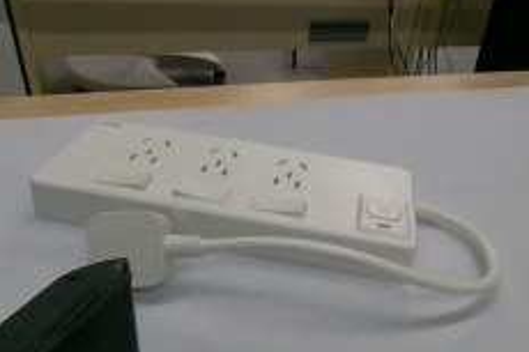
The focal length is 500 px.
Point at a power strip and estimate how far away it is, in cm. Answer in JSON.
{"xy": [231, 187], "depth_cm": 28.6}
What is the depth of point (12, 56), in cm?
119.8
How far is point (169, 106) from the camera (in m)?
0.47
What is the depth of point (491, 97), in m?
0.53
